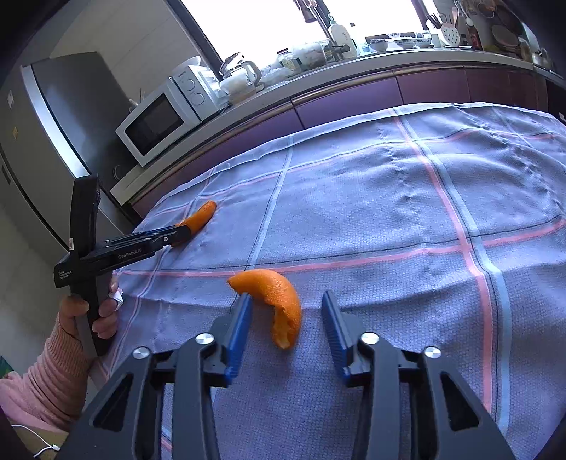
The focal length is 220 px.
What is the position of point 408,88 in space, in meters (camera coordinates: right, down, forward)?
(0.386, -0.489, 0.464)

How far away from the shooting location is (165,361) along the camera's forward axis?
6.8cm

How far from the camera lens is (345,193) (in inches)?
7.42

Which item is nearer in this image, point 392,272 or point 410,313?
point 410,313

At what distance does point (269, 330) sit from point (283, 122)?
598mm

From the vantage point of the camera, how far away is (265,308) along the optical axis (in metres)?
0.145

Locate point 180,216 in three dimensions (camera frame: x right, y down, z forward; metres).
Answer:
(-0.173, -0.048, 0.330)

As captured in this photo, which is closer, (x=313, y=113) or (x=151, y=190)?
(x=313, y=113)

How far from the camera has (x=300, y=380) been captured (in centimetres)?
10.1

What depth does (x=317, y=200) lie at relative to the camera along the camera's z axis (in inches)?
7.84

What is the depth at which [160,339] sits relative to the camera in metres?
0.169

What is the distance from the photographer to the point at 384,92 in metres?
0.485

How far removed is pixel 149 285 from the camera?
0.794 feet

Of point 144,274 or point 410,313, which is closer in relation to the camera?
point 410,313

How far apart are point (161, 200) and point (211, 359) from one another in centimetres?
54.0

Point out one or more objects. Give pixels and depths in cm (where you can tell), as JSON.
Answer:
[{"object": "pink sleeve", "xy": [53, 361]}, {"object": "grey fridge", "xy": [60, 117]}, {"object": "shorter curved peel", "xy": [279, 301], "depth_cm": 11.5}]

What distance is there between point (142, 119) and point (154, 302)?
0.870 m

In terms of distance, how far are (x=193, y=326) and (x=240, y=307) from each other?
89 millimetres
